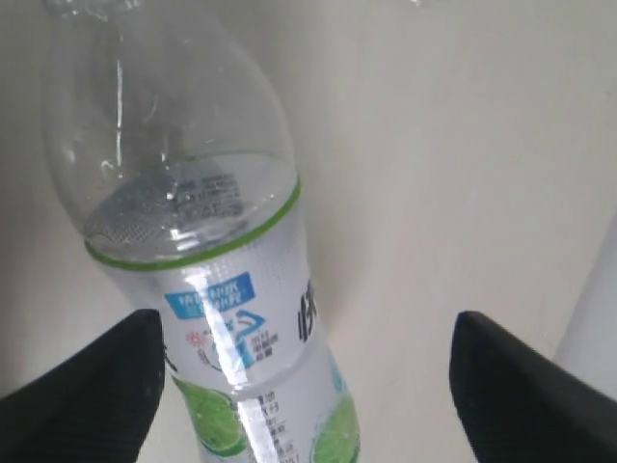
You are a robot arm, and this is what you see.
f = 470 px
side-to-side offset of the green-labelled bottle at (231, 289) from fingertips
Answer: left: 2.2 cm
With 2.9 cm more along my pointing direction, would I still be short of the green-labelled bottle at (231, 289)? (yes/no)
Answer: no
